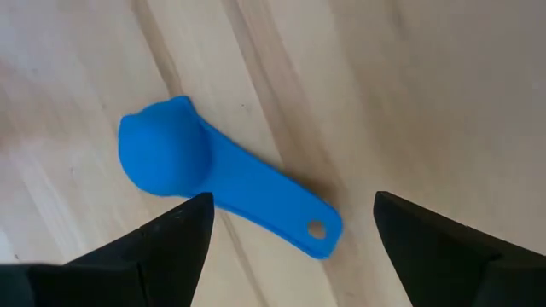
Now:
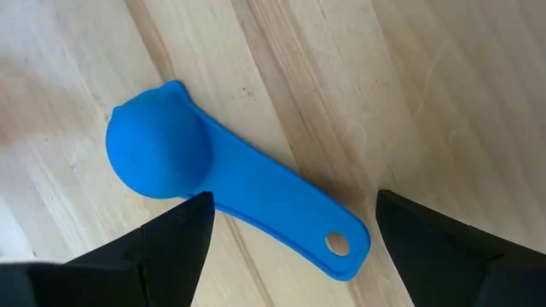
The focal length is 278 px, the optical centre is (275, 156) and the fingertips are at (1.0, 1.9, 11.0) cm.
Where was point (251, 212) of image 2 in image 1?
[245, 204]
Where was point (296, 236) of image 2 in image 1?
[282, 223]
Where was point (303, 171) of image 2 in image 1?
[288, 171]
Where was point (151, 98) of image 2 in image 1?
[160, 109]
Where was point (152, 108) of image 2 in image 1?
[161, 118]
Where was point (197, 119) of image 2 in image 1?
[201, 128]
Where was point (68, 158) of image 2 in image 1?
[68, 161]
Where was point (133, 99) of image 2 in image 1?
[143, 109]
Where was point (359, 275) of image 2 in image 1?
[333, 254]
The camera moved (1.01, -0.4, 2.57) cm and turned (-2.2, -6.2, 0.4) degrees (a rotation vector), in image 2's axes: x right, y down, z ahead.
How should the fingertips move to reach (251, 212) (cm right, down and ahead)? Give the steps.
In image 1: (245, 204)
Lens distortion: small
Corrected for the turn = (245, 204) rotated by (2.2, 6.2, -0.4) degrees = (276, 193)
Parallax in x = 276 - 251 = 25 px
Pixels from centre = 276 - 275 = 1 px
Depth = (focal length * move right - pixels from centre * move ahead) / parallax = (278 * 1.01 - 1 * 2.57) / 25 = (280.78 - 2.57) / 25 = 278.21 / 25 = 11.1 cm
Right of the camera = (x - centre x) * depth / focal length = (251 - 275) * 11.1 / 278 = -1.0 cm
Down from the camera = (y - centre y) * depth / focal length = (212 - 156) * 11.1 / 278 = 2.2 cm
From the fingertips = (right, down, depth) - fingertips = (-1.0, 2.2, 11.1) - (1.0, 1.9, 11.0) = (-2.0, 0.3, 0.1) cm
Would the fingertips close on that exact spot? yes
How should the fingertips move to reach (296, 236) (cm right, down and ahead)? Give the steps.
In image 1: (282, 223)
Lens distortion: small
Corrected for the turn = (282, 223) rotated by (2.2, 6.2, -0.4) degrees = (313, 212)
Parallax in y = 212 - 236 = -24 px
Pixels from centre = 212 - 156 = 56 px
Depth = (focal length * move down - pixels from centre * move ahead) / parallax = (278 * (-0.4) - 56 * 2.57) / (-24) = (-111.2 - 143.92) / (-24) = -255.12 / (-24) = 10.6 cm
Right of the camera = (x - centre x) * depth / focal length = (296 - 275) * 10.6 / 278 = 0.8 cm
Down from the camera = (y - centre y) * depth / focal length = (236 - 156) * 10.6 / 278 = 3.1 cm
From the fingertips = (right, down, depth) - fingertips = (0.8, 3.1, 10.6) - (1.0, 1.9, 11.0) = (-0.2, 1.2, -0.4) cm
Would the fingertips close on that exact spot? yes
